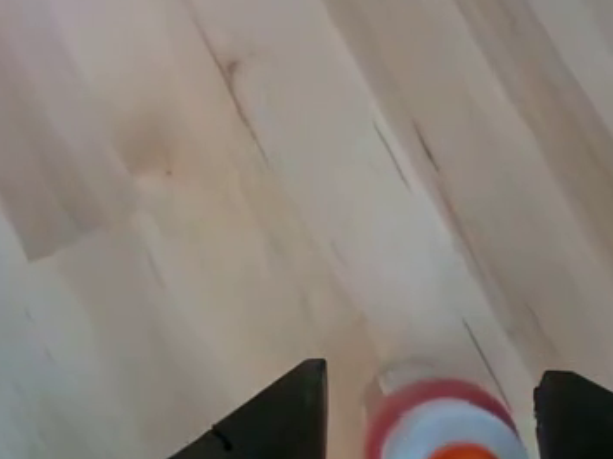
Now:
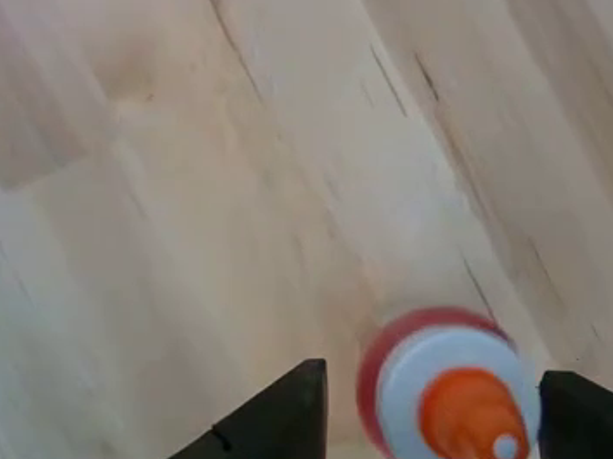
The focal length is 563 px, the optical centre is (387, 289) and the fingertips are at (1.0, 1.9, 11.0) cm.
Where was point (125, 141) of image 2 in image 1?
[144, 212]
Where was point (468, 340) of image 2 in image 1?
[468, 417]
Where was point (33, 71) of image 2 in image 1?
[61, 149]
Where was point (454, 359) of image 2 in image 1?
[455, 434]
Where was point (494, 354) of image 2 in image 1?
[492, 431]
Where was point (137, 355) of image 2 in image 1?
[153, 413]
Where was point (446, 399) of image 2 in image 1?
out of view
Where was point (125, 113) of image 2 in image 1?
[145, 187]
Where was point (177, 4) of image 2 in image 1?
[194, 84]
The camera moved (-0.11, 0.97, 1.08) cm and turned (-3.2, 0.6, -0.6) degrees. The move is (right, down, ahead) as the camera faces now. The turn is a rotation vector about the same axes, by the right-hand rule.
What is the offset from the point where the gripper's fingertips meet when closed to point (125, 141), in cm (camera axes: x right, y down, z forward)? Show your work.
In image 1: (144, 212)
Lens distortion: small
Without the rotation = (144, 212) rotated by (3.2, -0.6, 0.6) degrees = (136, 177)
Shift in y = 177 − 141 = 36 px
Pixels from centre = 177 − 289 = -112 px
Depth = (focal length × move down − pixels from centre × move ahead) / shift = (563 × 0.97 − (-112) × 1.08) / 36 = (546.11 − (-120.96)) / 36 = 667.07 / 36 = 18.5 cm
Right of the camera = (x − centre x) × depth / focal length = (125 − 387) × 18.5 / 563 = -8.6 cm
Down from the camera = (y − centre y) × depth / focal length = (141 − 289) × 18.5 / 563 = -4.9 cm
Offset = (right, down, depth) − fingertips = (-8.6, -4.9, 18.5) − (1.0, 1.9, 11.0) = (-9.6, -6.8, 7.5) cm
Between the fingers? no
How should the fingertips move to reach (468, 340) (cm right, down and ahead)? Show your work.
In image 1: (468, 417)
Lens distortion: small
Without the rotation = (468, 417) rotated by (3.2, -0.6, 0.6) degrees = (460, 385)
Shift in y = 385 − 340 = 45 px
Pixels from centre = 385 − 289 = 96 px
Depth = (focal length × move down − pixels from centre × move ahead) / shift = (563 × 0.97 − 96 × 1.08) / 45 = (546.11 − 103.68) / 45 = 442.43 / 45 = 9.8 cm
Right of the camera = (x − centre x) × depth / focal length = (468 − 387) × 9.8 / 563 = 1.4 cm
Down from the camera = (y − centre y) × depth / focal length = (340 − 289) × 9.8 / 563 = 0.9 cm
Offset = (right, down, depth) − fingertips = (1.4, 0.9, 9.8) − (1.0, 1.9, 11.0) = (0.4, -1.0, -1.2) cm
Between the fingers? maybe
